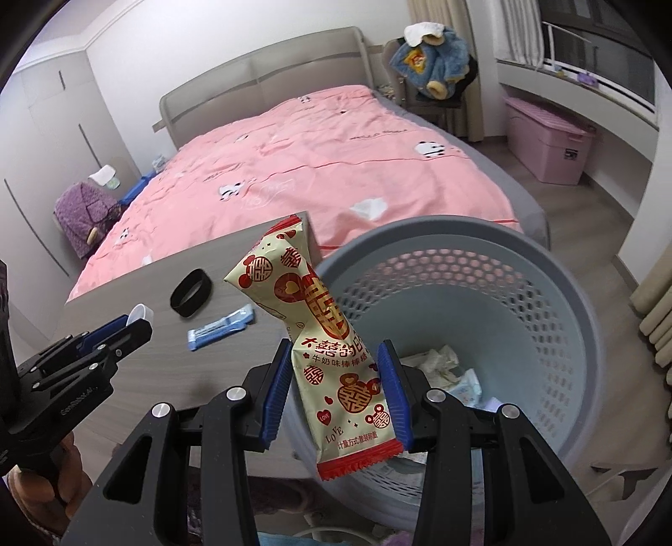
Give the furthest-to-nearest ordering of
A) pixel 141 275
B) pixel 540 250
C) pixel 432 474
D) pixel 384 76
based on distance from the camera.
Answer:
pixel 384 76, pixel 141 275, pixel 540 250, pixel 432 474

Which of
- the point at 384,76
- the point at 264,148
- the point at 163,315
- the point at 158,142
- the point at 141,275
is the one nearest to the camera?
the point at 163,315

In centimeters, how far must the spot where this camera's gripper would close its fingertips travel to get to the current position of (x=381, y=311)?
17.9

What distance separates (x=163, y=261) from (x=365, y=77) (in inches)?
85.98

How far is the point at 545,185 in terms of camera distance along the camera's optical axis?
119.9 cm

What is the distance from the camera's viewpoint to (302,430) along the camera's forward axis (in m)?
0.138

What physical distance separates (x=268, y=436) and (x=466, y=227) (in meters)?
0.244

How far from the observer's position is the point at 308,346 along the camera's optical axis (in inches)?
4.15

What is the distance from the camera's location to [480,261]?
0.798ft

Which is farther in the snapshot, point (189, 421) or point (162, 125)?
point (162, 125)

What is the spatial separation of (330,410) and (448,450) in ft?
0.199

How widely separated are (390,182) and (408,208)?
3.50 inches

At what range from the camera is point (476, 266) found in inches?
9.86

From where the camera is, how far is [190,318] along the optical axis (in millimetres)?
269

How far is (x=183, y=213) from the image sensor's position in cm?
64.1

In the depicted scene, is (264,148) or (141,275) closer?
(141,275)

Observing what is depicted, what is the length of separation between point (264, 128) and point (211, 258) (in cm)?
124.4

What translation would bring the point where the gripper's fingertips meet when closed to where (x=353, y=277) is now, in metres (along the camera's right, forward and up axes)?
(0.015, 0.117, 0.040)

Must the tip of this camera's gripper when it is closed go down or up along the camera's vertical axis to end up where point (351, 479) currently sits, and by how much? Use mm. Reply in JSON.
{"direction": "down", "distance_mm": 81}

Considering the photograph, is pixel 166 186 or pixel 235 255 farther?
pixel 166 186

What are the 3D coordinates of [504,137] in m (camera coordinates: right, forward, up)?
(1.444, 1.617, 1.234)

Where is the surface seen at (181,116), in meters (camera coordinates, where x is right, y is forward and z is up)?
(-1.395, 1.658, 1.485)

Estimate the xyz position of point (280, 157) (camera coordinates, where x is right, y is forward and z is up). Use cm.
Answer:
(-15.2, 63.3, 33.6)

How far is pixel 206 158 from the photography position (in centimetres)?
109.0

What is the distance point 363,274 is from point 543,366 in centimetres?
21.7

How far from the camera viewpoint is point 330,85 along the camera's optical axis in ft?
5.537

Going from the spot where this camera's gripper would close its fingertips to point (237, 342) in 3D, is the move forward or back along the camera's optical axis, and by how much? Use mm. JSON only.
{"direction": "forward", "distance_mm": 104}
